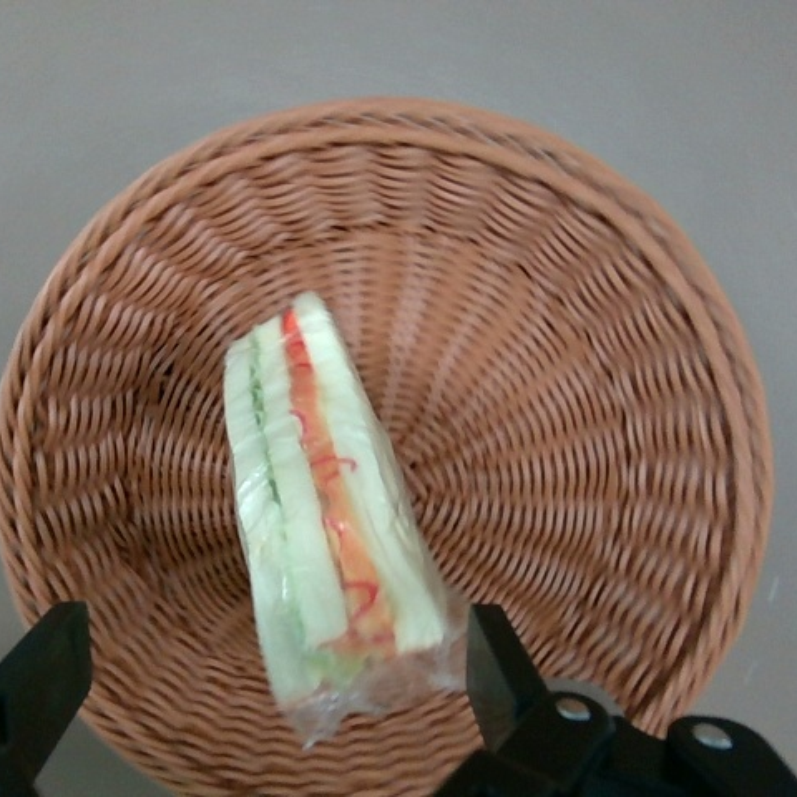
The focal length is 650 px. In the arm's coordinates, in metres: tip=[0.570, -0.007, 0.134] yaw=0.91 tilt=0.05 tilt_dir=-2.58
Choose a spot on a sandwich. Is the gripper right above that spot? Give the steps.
Sandwich: pixel (327, 530)
Where the gripper would land: (294, 567)
Offset right in the image ~ 0.010 m
Offset up in the image ~ 0.010 m
Image right, in the arm's axes = (cos(yaw), sin(yaw)) = (cos(0.91), sin(0.91)) = (0.614, 0.790)
Image up, in the arm's axes = (-sin(yaw), cos(yaw)) = (-0.790, 0.614)
Move = offset right * image right + offset up * image up = 0.010 * (0.614, 0.790) + 0.010 * (-0.790, 0.614) = (-0.002, 0.014) m
New position = tip + move = (0.570, -0.007) + (-0.002, 0.014) = (0.568, 0.007) m
Distance to move = sqrt((-0.002)**2 + 0.014**2) = 0.014 m
Lined up (within 0.02 m)? 0.014 < 0.02, so yes
